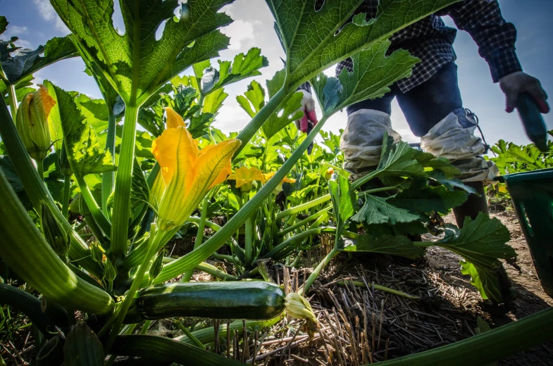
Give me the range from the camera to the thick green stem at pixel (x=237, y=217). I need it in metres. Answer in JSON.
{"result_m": 0.457}
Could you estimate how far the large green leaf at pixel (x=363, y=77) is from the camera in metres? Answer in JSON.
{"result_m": 0.582}
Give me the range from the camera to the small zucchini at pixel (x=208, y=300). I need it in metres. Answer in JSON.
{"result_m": 0.411}
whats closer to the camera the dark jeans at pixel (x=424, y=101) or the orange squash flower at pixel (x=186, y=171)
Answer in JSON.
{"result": "orange squash flower"}
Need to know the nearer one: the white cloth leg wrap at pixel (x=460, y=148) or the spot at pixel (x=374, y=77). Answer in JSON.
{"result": "spot at pixel (x=374, y=77)"}
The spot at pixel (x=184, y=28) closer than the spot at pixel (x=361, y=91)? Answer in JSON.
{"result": true}
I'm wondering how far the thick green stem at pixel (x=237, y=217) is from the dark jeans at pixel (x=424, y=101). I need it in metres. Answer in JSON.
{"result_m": 0.957}
